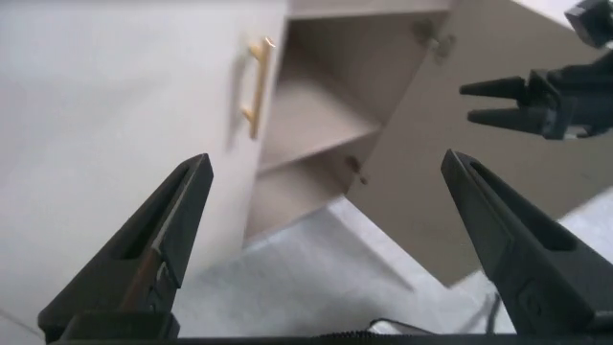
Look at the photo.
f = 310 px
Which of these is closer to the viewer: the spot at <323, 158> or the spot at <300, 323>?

The spot at <300, 323>.

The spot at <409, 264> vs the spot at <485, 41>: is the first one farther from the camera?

Yes.

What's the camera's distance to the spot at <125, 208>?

About 43.4 cm.

